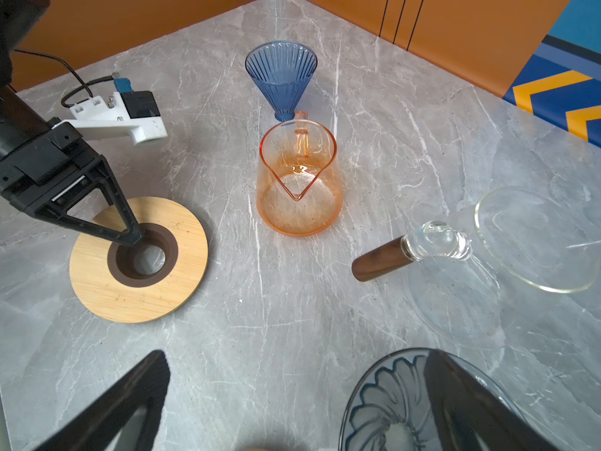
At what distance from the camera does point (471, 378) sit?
78 mm

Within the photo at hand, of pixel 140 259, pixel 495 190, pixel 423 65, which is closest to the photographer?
pixel 140 259

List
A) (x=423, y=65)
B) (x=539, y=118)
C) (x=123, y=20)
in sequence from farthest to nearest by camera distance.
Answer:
(x=123, y=20) → (x=423, y=65) → (x=539, y=118)

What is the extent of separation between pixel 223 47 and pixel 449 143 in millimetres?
450

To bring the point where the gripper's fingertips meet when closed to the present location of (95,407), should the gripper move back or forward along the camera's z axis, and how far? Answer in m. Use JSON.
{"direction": "back", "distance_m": 0.029}

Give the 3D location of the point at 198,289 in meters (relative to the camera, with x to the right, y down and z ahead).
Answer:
(-0.106, 0.062, 0.266)

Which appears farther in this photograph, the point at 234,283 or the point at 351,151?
the point at 351,151

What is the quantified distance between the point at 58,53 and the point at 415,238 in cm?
68.3

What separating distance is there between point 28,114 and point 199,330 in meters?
0.220

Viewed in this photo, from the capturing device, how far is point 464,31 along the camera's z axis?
430mm

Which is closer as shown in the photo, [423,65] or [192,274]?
[192,274]

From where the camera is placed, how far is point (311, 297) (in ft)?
0.858

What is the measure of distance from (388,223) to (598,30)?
0.373 meters

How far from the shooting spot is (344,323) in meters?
0.249

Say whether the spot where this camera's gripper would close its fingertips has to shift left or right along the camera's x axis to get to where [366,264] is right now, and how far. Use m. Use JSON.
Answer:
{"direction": "right", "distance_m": 0.058}

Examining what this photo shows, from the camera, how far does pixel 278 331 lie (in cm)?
24.6

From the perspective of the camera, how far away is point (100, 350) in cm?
23.9

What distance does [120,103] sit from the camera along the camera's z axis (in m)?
0.242

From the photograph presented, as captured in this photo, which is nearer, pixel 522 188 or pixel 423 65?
pixel 522 188

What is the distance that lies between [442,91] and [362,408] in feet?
1.514

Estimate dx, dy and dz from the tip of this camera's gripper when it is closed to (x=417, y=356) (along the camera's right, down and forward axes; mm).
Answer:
(74, 29, 65)

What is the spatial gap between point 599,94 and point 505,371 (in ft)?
1.331

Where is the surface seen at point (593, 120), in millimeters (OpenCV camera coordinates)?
(441, -148, 376)

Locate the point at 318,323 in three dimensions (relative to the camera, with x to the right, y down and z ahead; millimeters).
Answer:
(17, 89, 249)

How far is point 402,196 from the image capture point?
1.052 ft

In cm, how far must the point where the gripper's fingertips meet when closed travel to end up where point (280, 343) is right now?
15.7

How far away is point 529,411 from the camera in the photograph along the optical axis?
8.48 inches
